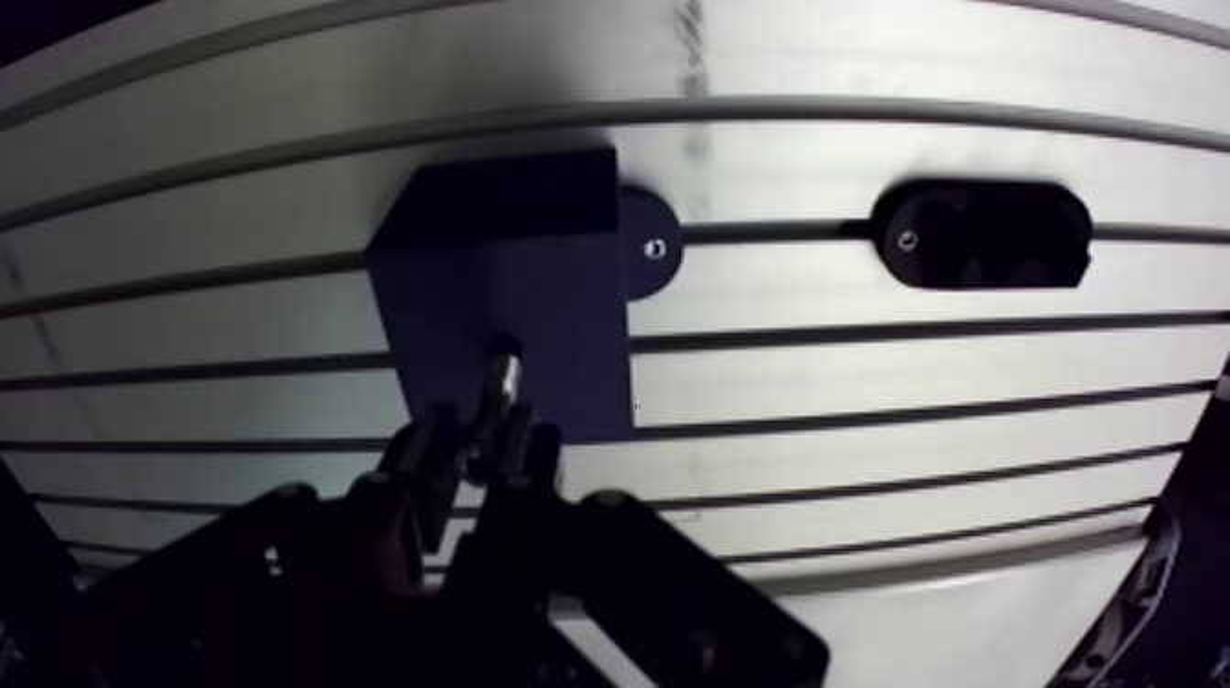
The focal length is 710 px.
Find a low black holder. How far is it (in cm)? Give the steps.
Position in the image: (518, 249)
Edges: (366, 254), (627, 302)
Size in pixels = √((627 - 366)² + (302 - 254)²) = 265 px
Real size ≈ 7.7 cm
Distance = focal length · real size / size in pixels = 710 · 7.7 / 265 = 20.6 cm
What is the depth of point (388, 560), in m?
0.120
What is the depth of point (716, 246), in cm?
26.8
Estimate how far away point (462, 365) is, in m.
0.214
